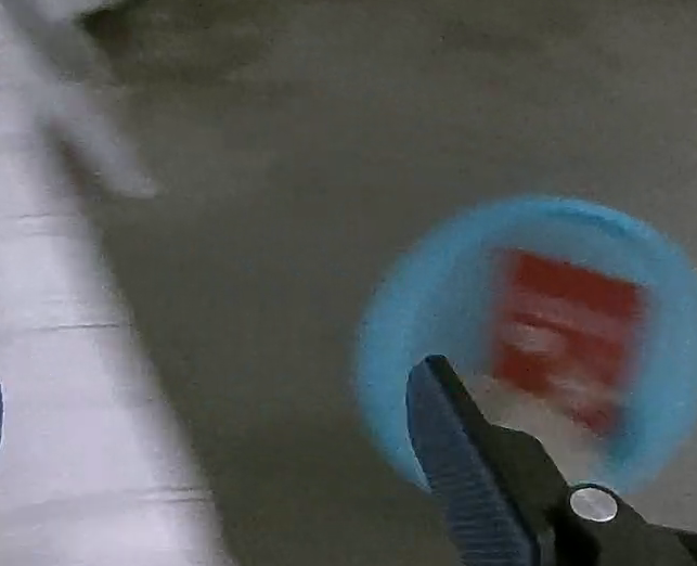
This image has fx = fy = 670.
Can you tell me whether the basket at column 536, row 336 or the spot at column 465, row 517 is closer to the camera?

The spot at column 465, row 517.

I'm trying to figure out if the spot at column 1, row 254 or the spot at column 386, row 224 is closer to the camera. Which?

The spot at column 1, row 254.

hey which is further back, the spot at column 378, row 198 or the spot at column 198, row 59

The spot at column 198, row 59.

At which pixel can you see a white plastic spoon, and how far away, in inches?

White plastic spoon not visible.

